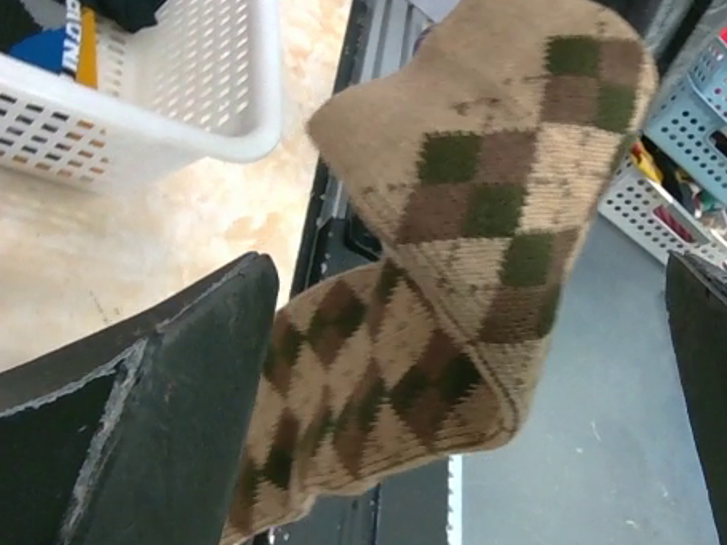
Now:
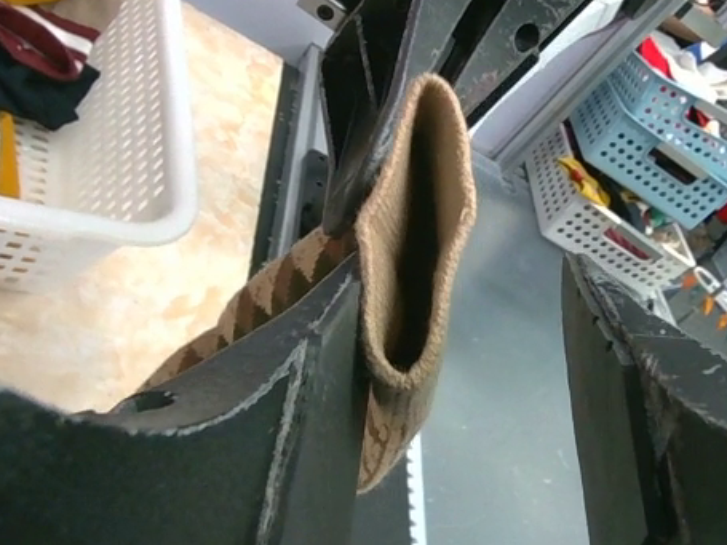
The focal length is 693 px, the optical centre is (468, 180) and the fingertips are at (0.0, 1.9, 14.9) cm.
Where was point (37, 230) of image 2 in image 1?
[123, 130]
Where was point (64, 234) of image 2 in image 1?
[150, 137]
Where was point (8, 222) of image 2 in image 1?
[97, 117]
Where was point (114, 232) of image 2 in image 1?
[199, 142]
